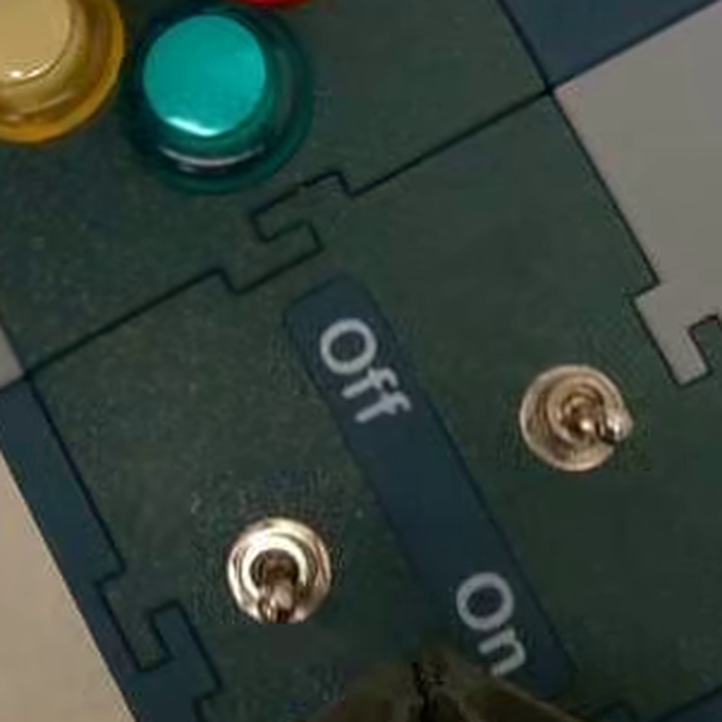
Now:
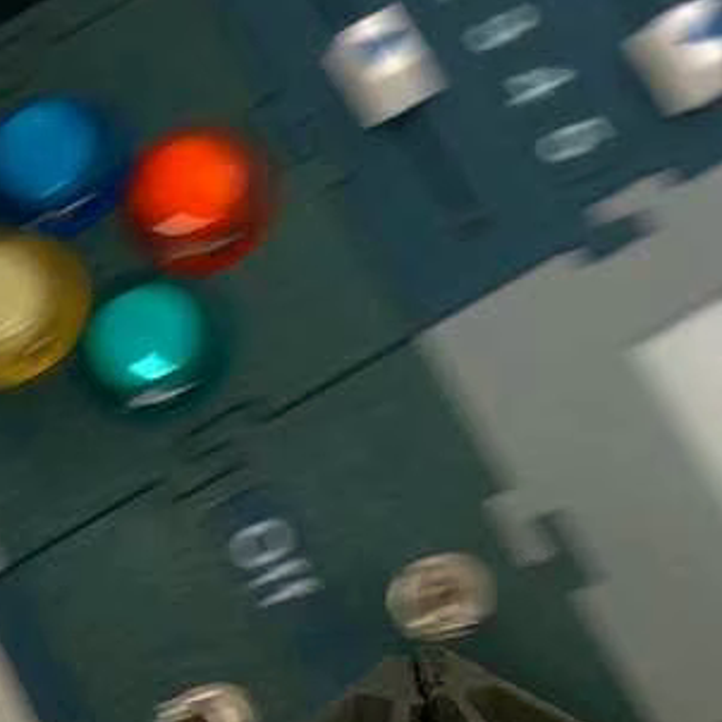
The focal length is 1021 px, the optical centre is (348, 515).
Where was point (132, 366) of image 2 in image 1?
[183, 122]
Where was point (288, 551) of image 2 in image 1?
[381, 357]
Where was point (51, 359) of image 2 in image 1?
[83, 110]
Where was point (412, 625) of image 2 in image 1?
[541, 448]
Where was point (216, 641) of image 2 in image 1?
[290, 466]
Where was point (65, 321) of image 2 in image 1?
[99, 62]
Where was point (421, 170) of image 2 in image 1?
out of view
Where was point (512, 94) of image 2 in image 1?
out of view
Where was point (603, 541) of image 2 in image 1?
out of view
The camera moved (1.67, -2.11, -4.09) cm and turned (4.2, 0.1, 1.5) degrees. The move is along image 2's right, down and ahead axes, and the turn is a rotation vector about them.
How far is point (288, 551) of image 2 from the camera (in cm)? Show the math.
In image 1: (381, 357)
Lens distortion: small
Corrected for the turn = (381, 357) rotated by (-4.2, -0.1, -1.5) degrees = (376, 432)
Shift in y = 432 - 551 = -119 px
Pixels from centre = 432 - 515 = -83 px
Depth = (focal length * move down - pixels from centre * move ahead) / shift = (1021 * (-2.11) - (-83) * (-4.09)) / (-119) = (-2154.31 - 339.47) / (-119) = -2493.78 / (-119) = 21.0 cm
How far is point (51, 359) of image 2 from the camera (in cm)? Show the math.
In image 1: (83, 110)
Lens distortion: small
Corrected for the turn = (83, 110) rotated by (-4.2, -0.1, -1.5) degrees = (79, 201)
Shift in y = 201 - 359 = -158 px
Pixels from centre = 201 - 515 = -314 px
Depth = (focal length * move down - pixels from centre * move ahead) / shift = (1021 * (-2.11) - (-314) * (-4.09)) / (-158) = (-2154.31 - 1284.26) / (-158) = -3438.57 / (-158) = 21.8 cm
